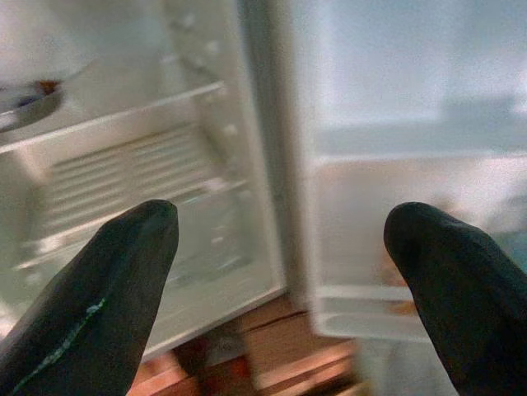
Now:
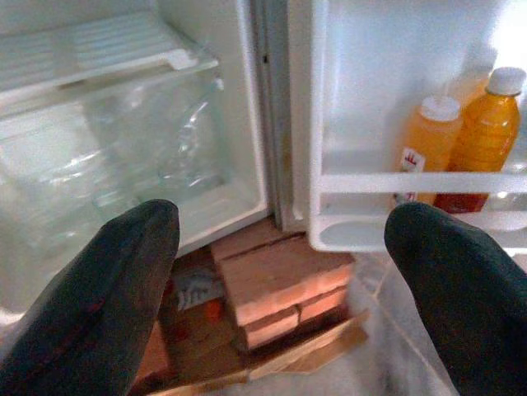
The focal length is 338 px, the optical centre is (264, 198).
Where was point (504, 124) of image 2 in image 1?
hidden
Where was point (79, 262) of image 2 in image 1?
on the gripper
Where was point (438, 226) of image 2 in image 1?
on the gripper
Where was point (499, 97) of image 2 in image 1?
hidden
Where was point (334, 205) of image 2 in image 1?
[332, 304]
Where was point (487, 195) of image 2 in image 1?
hidden
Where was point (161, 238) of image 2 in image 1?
on the gripper
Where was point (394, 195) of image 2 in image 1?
[379, 300]
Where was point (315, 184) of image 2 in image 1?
[315, 293]
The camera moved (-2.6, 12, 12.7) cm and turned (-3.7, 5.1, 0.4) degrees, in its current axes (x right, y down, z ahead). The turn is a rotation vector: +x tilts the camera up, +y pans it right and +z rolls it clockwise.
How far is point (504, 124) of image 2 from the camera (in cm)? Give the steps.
Same point in image 1: hidden, so can't triangulate
Depth ≈ 34.0 cm
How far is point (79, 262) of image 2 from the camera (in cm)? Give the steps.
Same point in image 1: it moves with the camera, so can't triangulate
Depth ≈ 6.5 cm
